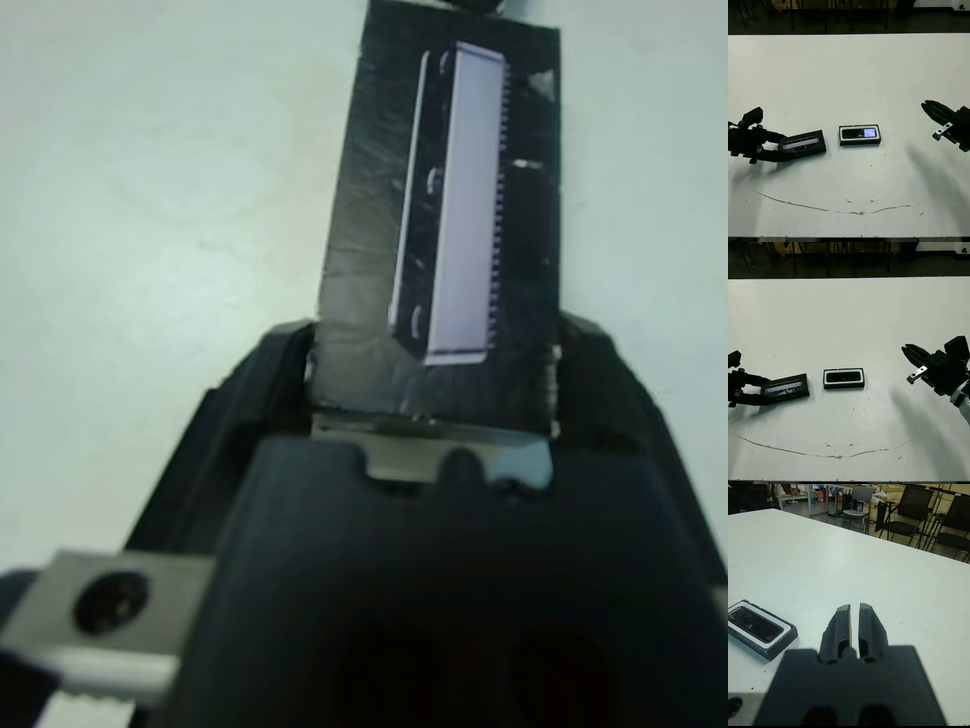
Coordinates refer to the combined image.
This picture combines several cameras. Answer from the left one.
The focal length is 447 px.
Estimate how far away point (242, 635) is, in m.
0.04
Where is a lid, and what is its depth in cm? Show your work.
Pixel: (454, 227)
Edges: (333, 210), (560, 235)
Apparent size = sqrt((560 - 333)^2 + (235 - 210)^2) = 228 px
Actual size ≈ 5.3 cm
Depth = focal length * actual size / apparent size = 447 * 5.3 / 228 = 10.4 cm
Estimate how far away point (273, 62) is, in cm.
14.5
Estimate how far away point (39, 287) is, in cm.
11.4
